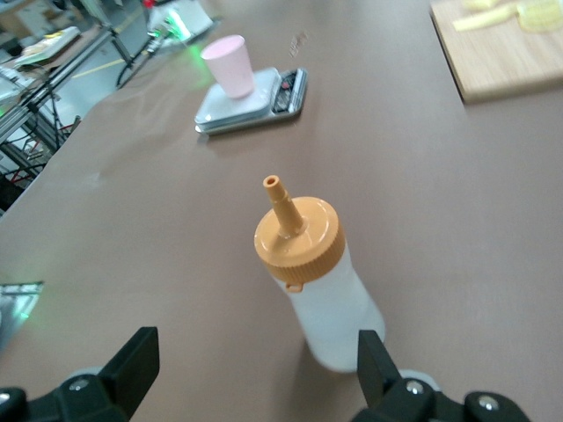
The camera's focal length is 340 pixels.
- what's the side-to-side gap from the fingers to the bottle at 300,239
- Around 0.020 metres to the right.
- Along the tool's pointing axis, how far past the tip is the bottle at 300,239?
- 0.032 metres more.
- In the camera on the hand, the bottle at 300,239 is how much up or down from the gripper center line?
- 0.041 metres up in the wrist view.
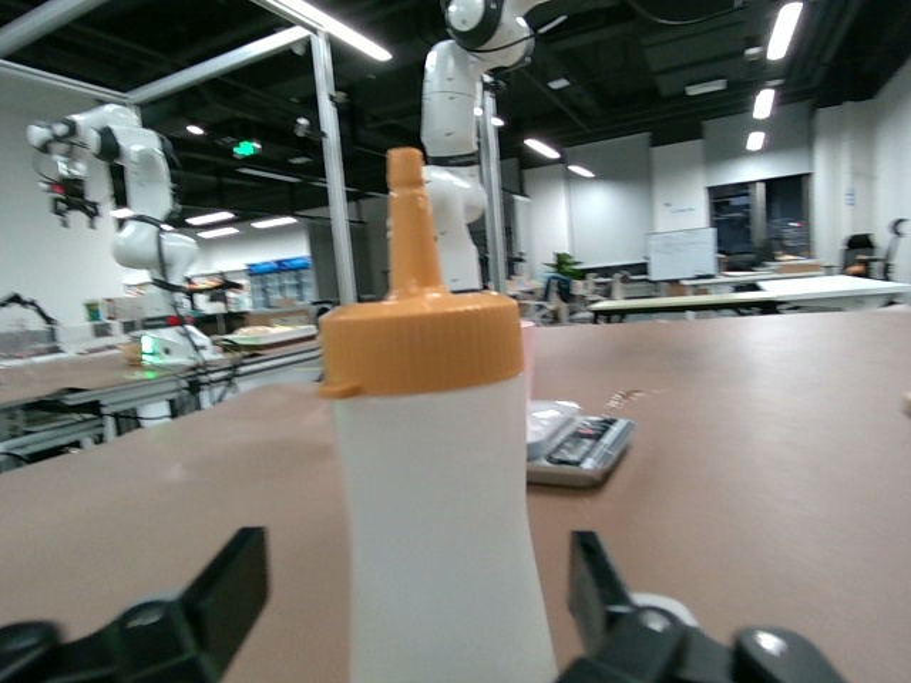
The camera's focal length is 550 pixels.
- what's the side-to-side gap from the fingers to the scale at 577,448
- Around 0.109 metres to the right.
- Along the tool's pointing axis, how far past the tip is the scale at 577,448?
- 0.278 metres more.
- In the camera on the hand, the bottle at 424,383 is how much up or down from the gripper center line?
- 0.056 metres up in the wrist view.
